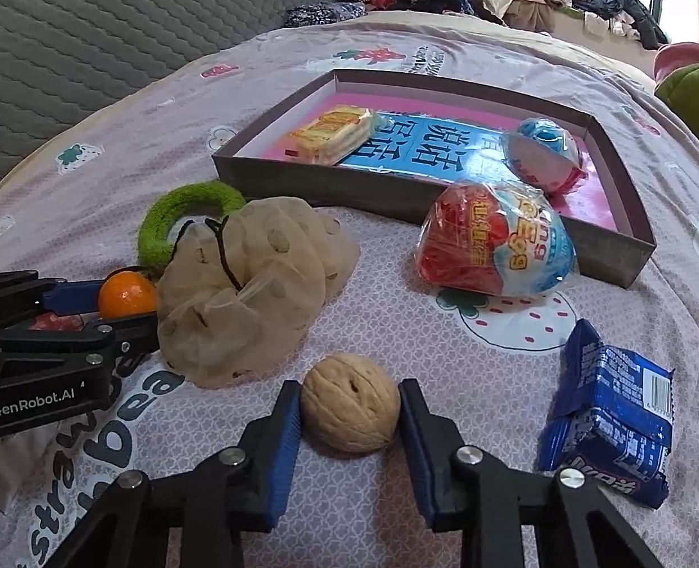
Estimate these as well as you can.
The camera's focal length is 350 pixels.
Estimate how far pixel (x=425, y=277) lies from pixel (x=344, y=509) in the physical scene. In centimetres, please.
10.3 cm
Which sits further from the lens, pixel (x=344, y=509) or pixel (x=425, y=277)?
pixel (x=425, y=277)
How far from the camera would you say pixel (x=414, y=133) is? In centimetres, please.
28.3 cm
